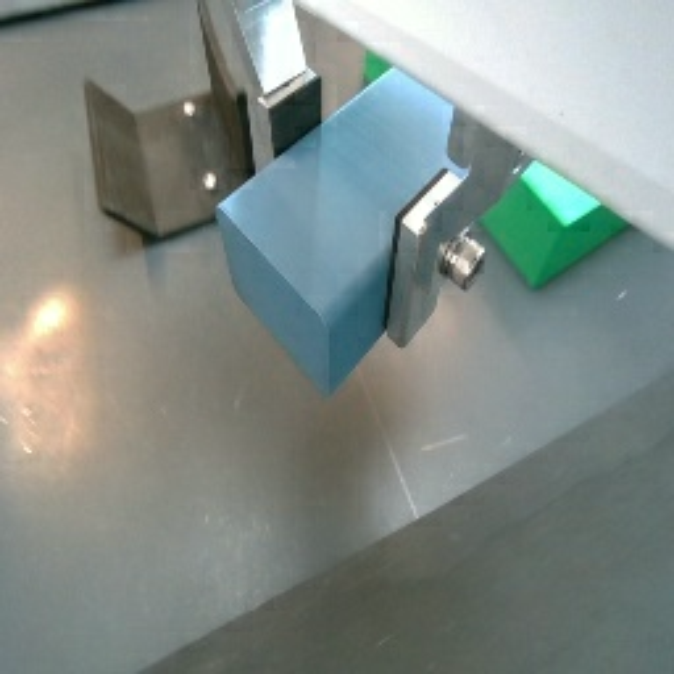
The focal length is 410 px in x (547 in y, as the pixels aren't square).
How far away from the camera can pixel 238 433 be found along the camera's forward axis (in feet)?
0.79

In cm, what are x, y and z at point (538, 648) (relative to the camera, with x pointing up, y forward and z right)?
(-7.8, 13.6, 7.0)

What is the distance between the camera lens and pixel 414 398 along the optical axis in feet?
0.83

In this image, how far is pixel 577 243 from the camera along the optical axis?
28.0 centimetres

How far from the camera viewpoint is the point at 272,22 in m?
0.12

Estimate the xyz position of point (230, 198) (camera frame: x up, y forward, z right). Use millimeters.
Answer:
(31, 124, -30)

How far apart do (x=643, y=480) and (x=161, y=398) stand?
0.840 feet

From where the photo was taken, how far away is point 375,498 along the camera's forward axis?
0.23 metres

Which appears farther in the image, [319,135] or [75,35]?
[75,35]

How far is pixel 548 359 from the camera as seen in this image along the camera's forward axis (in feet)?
0.88

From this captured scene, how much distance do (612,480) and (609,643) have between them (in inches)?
3.18

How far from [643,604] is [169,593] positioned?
200mm

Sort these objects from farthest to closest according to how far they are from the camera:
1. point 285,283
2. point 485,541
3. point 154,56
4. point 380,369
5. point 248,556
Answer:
point 154,56 → point 380,369 → point 248,556 → point 485,541 → point 285,283

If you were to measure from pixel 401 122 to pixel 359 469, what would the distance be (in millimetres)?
147

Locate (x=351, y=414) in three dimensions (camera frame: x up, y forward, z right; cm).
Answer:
(-3.5, 24.8, 1.3)

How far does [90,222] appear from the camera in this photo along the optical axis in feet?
1.02

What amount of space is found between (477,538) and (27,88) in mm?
470

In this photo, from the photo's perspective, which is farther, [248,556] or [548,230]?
[548,230]

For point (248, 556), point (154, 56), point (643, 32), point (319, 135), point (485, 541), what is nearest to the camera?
point (643, 32)

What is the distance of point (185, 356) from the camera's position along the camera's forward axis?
10.35 inches

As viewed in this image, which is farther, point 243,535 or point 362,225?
point 243,535

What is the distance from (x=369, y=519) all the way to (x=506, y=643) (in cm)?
9.1

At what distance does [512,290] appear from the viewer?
29.2cm
